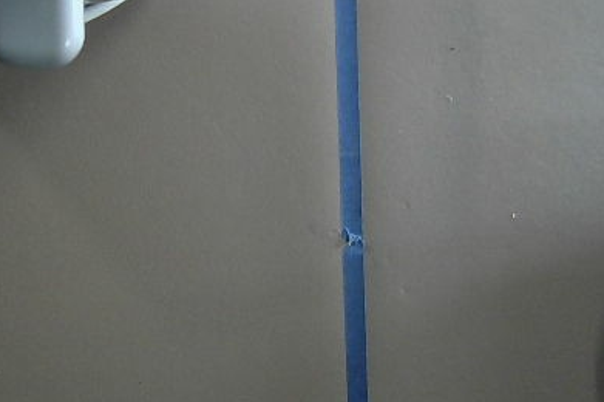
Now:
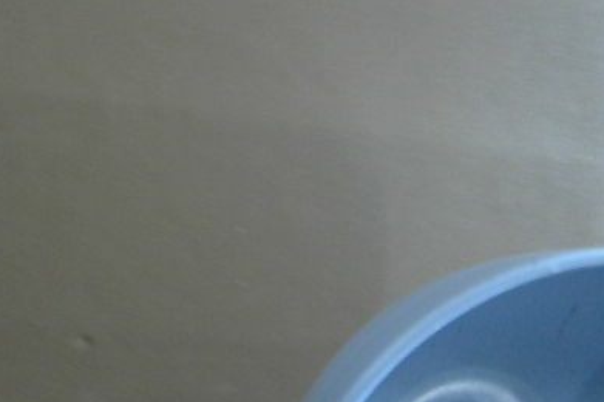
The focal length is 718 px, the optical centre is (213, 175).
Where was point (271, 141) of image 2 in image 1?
out of view
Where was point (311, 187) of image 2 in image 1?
out of view
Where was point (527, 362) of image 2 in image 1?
out of view
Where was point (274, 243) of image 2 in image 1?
out of view
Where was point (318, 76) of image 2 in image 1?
out of view
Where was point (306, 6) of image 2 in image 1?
out of view
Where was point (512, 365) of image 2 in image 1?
out of view
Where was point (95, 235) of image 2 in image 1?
out of view
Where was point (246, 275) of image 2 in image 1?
out of view
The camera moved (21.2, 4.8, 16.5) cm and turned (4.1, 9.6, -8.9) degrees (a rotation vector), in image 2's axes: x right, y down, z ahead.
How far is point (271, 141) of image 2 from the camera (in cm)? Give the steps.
In image 1: out of view, so can't triangulate
Depth ≈ 22.1 cm
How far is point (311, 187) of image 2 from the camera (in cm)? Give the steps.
In image 1: out of view, so can't triangulate
Depth ≈ 22.4 cm
